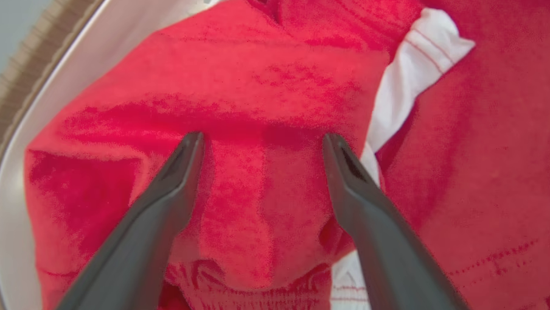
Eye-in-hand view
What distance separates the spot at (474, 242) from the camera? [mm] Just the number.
112

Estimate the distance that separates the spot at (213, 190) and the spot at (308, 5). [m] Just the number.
0.092

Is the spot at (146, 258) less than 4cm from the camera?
No.

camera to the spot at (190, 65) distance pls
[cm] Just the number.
9.8

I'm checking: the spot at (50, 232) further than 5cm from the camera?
Yes.

